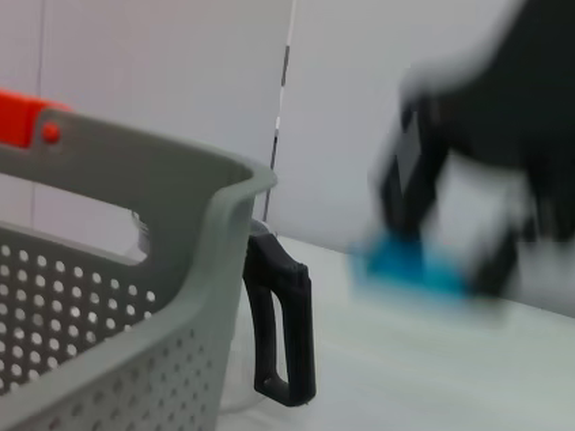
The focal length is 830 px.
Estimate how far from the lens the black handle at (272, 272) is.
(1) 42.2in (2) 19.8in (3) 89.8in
2
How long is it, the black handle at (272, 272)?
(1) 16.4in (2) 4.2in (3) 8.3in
2
